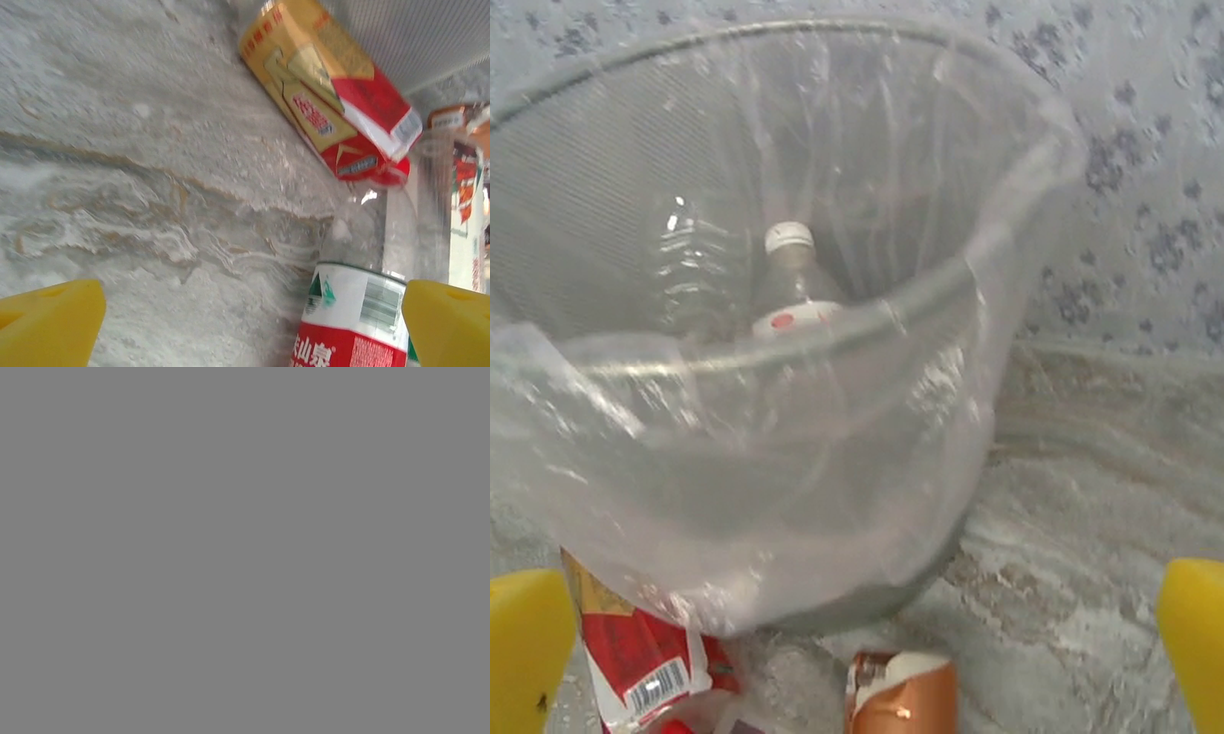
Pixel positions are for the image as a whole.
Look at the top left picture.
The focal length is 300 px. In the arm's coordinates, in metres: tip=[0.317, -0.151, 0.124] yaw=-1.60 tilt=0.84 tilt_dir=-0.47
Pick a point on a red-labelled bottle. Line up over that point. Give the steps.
Red-labelled bottle: at (349, 324)
Where the gripper would land: (178, 283)
Offset right in the picture: about 0.089 m
Offset up in the picture: about -0.022 m
Picture right, in the arm's axes = (cos(yaw), sin(yaw)) = (cos(-1.60), sin(-1.60)) = (-0.029, -1.000)
Picture up, in the arm's axes = (-sin(yaw), cos(yaw)) = (1.000, -0.029)
Move = offset right * picture right + offset up * picture up = 0.089 * (-0.029, -1.000) + (-0.022) * (1.000, -0.029) = (-0.025, -0.088) m
Goal = tip + move = (0.317, -0.151) + (-0.025, -0.088) = (0.292, -0.239) m
Distance to move = sqrt((-0.025)^2 + (-0.088)^2) = 0.091 m
Lined up before the move (within 0.02 m)? 0.091 >= 0.02, so no
